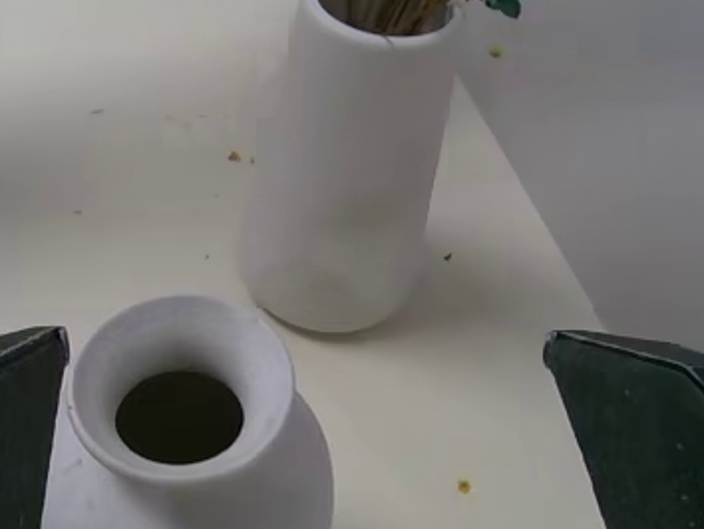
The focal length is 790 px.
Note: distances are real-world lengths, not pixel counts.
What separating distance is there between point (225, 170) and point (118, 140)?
0.190 feet

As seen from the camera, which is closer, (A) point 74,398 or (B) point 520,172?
(A) point 74,398

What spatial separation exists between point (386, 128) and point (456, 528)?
0.143 meters

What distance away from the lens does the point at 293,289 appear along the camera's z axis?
0.314 meters

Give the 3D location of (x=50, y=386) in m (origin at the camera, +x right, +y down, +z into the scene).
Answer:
(-0.037, 0.015, 0.094)

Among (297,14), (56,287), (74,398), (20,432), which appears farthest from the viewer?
(56,287)

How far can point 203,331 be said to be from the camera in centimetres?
16.5

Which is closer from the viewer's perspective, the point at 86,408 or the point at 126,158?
the point at 86,408

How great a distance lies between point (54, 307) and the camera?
31.5 cm

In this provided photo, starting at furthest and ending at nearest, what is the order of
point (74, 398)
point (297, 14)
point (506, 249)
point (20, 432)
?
point (506, 249) → point (297, 14) → point (74, 398) → point (20, 432)

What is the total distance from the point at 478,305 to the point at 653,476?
0.278m

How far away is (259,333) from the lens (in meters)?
0.162

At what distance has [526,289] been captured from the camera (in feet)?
1.231

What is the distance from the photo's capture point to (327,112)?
267mm

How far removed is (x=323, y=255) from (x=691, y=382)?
22.6 centimetres

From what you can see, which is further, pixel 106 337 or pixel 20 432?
pixel 106 337

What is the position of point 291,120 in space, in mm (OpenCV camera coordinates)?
(-22, -51, 278)

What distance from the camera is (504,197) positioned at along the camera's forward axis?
41.6 cm

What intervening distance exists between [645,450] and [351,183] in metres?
0.202

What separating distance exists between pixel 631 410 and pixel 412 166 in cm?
20.1

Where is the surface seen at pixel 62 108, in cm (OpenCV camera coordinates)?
(-15.3, -8.3, 40.0)

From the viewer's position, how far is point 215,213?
1.210 ft

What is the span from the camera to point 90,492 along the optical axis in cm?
15.1
